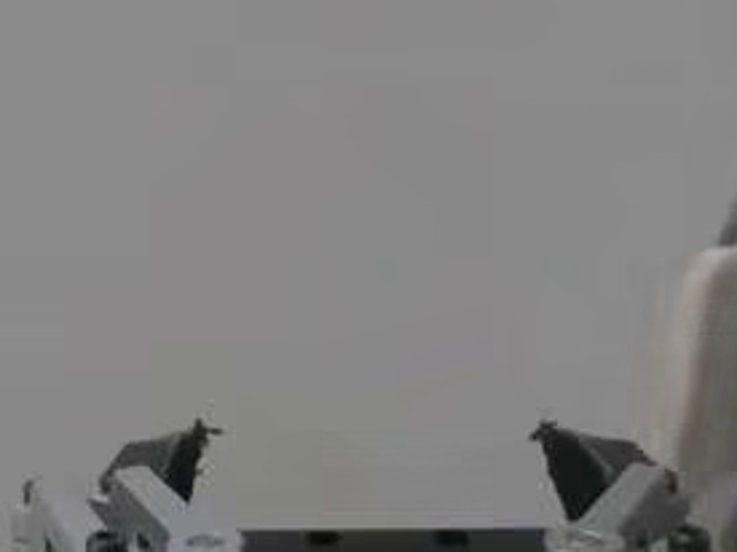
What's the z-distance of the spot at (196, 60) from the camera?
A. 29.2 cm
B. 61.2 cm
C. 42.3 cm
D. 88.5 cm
B
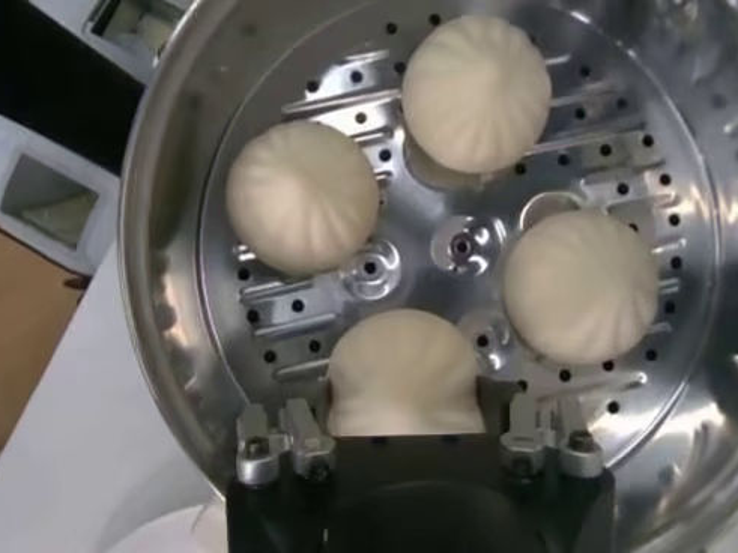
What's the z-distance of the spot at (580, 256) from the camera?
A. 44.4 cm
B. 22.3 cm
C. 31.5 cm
B
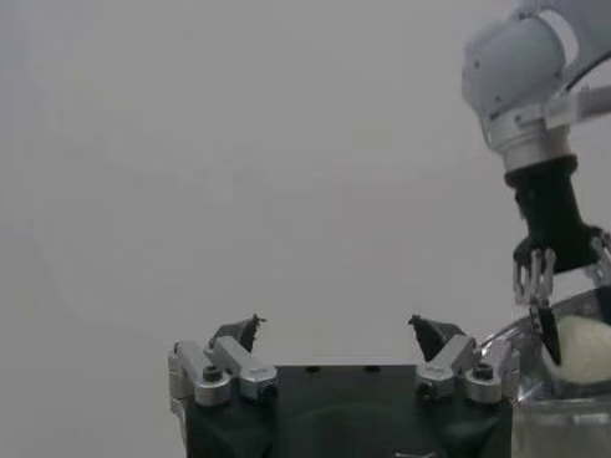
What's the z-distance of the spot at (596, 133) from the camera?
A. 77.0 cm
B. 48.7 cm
A
